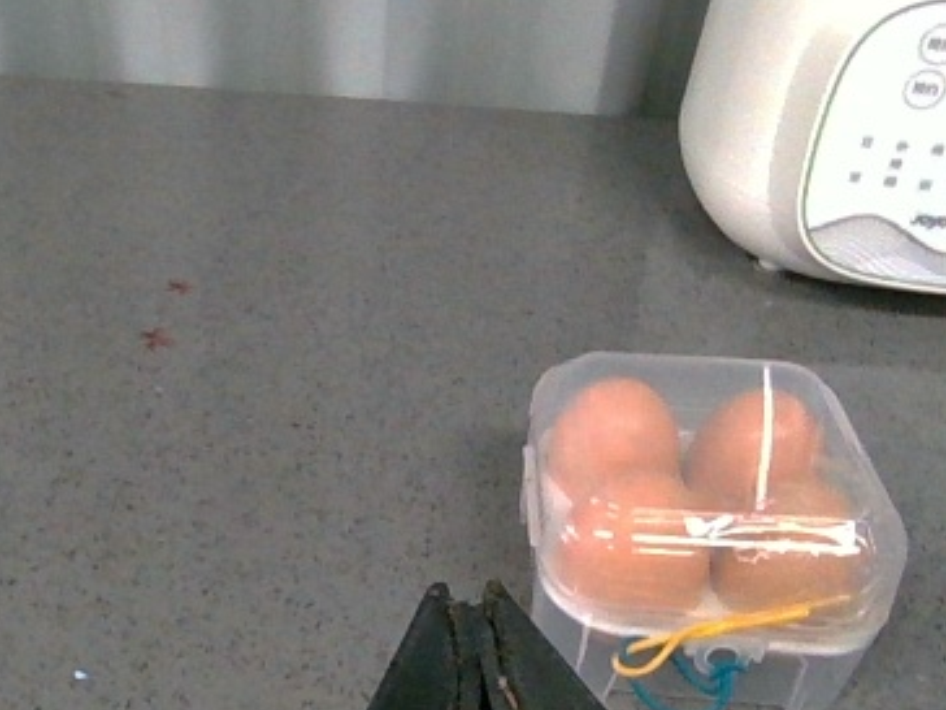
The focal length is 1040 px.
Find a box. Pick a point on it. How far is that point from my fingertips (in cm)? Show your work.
Where the fingertips would meet: pixel (448, 622), depth: about 10.2 cm
Box: pixel (708, 511), depth: about 29.4 cm
Ahead = object depth - fingertip depth = 29.4 - 10.2 = 19.2 cm
Right of the fingertips: about 9.1 cm
Down from the fingertips: about 0.9 cm
Straight-line distance = sqrt(ahead^2 + right^2 + down^2) = sqrt(19.2^2 + 9.1^2 + 0.9^2) = 21.3 cm
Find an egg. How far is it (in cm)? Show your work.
Position in the image: (627, 557)
Opposite edges: (545, 555), (690, 537)
Span in pixels = sqrt((690 - 545)^2 + (555 - 537)^2) = 146 px
Real span: about 4.0 cm
Distance from the camera = focal length * real span / span in pixels = 1040 * 4.0 / 146 = 28.5 cm
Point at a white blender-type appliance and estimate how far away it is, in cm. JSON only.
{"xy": [939, 87], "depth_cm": 44.7}
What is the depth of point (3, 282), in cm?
49.6
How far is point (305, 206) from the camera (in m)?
0.59
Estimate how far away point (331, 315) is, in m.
0.49
